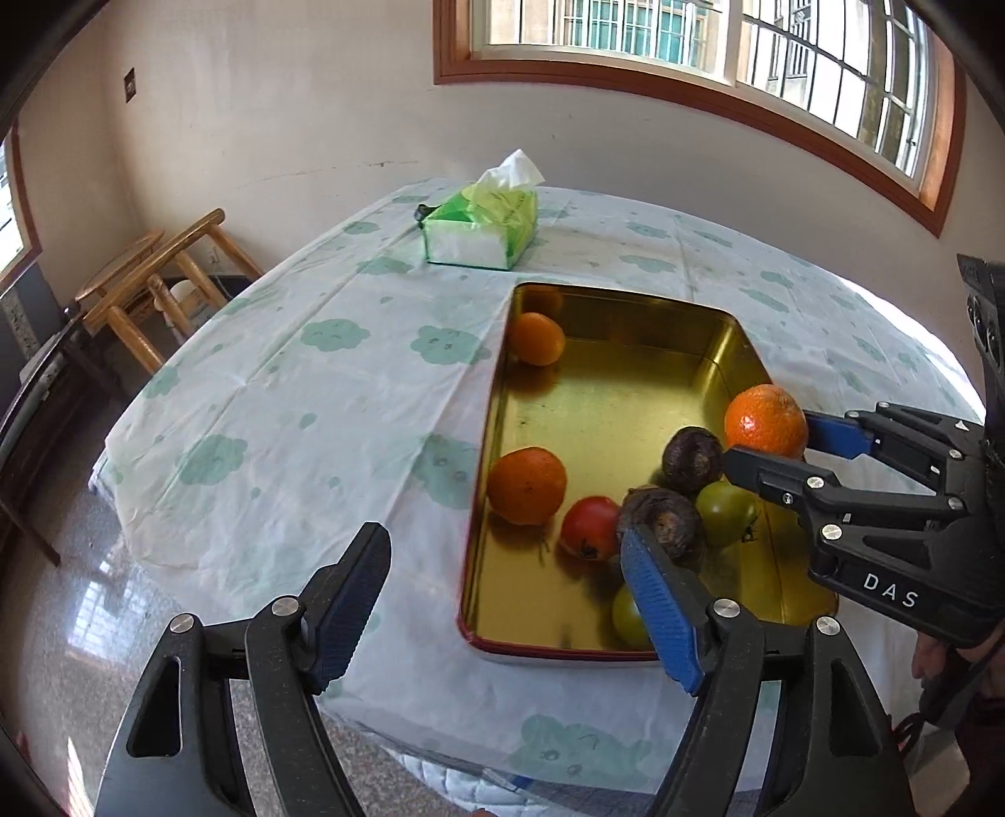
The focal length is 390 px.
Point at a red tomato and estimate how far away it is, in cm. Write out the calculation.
Position in the image: (591, 520)
Edges: (588, 559), (591, 496)
Span in pixels = sqrt((591 - 588)^2 + (559 - 496)^2) = 63 px
Actual span: about 2.9 cm
Depth = focal length * actual span / span in pixels = 390 * 2.9 / 63 = 18.0 cm
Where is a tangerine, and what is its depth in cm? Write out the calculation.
Position in the image: (528, 481)
Edges: (526, 448), (526, 524)
Span in pixels = 524 - 448 = 76 px
Actual span: about 3.6 cm
Depth = focal length * actual span / span in pixels = 390 * 3.6 / 76 = 18.5 cm
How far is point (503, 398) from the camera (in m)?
0.251
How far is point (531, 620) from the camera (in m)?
0.164
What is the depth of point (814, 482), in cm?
10.2
